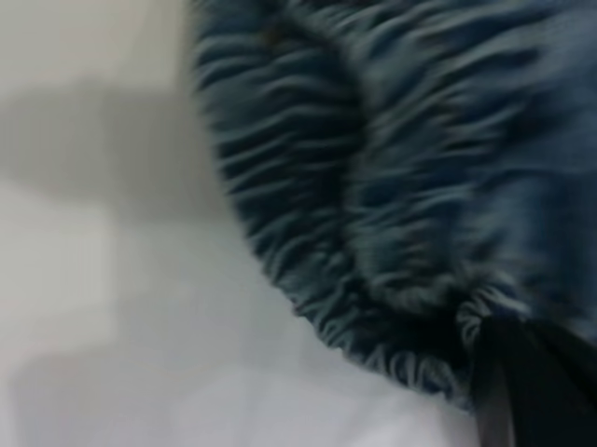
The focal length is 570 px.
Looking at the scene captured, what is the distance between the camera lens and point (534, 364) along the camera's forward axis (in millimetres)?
101

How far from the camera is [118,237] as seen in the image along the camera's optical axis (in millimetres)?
188

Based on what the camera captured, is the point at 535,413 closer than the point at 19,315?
Yes

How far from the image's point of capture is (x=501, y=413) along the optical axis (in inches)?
3.43

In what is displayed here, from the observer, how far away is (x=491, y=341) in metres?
0.109

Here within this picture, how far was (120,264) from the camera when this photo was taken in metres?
0.189

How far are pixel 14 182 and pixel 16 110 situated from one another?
2.2cm

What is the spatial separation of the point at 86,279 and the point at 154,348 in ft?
0.107

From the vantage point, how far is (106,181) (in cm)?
18.5

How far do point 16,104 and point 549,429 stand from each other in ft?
0.546

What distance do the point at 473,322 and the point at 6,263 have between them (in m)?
0.140

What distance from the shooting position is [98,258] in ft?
0.612

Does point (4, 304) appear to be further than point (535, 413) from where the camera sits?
Yes

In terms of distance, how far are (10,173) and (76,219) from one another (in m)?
0.023

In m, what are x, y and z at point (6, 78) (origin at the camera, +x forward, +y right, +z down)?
(0.172, -0.089, -0.045)

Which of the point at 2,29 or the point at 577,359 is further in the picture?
the point at 2,29

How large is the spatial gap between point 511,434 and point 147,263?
5.46 inches

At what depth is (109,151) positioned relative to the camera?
184mm

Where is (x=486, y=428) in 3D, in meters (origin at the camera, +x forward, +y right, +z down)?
(0.082, 0.026, 0.028)

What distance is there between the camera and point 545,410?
0.087 m

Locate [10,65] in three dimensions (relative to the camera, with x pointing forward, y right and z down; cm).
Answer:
(17.2, -8.8, -4.9)
